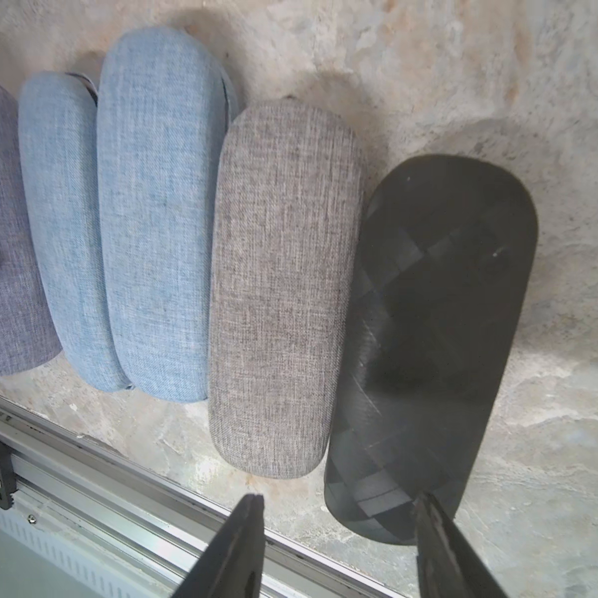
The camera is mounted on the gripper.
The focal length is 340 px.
For the TCP to reach the grey fabric case located at (289, 198), what translation is needed in the TCP frame? Give it in cm. No need to be exact. -> left by 2 cm, up by 7 cm and forward by 7 cm
